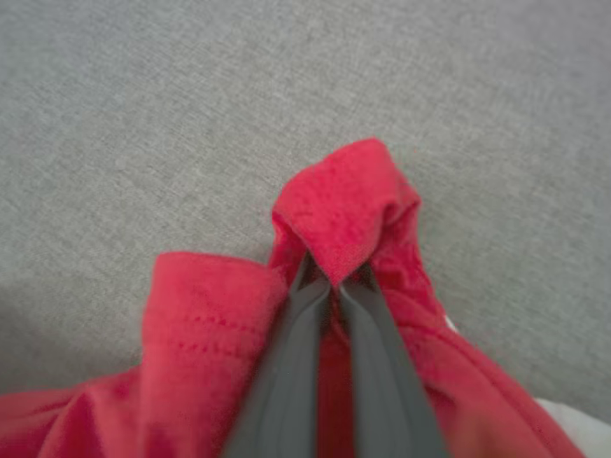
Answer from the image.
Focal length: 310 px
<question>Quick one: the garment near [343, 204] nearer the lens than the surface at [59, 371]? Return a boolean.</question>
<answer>true</answer>
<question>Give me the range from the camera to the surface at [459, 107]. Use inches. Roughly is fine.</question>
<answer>The surface at [459, 107] is at a depth of 4in.</answer>
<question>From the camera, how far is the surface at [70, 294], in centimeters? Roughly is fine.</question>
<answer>The estimated depth of the surface at [70, 294] from the camera is 11cm.</answer>
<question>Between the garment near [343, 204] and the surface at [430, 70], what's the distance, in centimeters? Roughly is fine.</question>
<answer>Going straight from the garment near [343, 204] to the surface at [430, 70] covers 7cm.</answer>
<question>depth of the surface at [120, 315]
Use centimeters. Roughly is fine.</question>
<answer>The estimated depth of the surface at [120, 315] from the camera is 11cm.</answer>
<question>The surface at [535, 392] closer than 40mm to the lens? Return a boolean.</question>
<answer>false</answer>
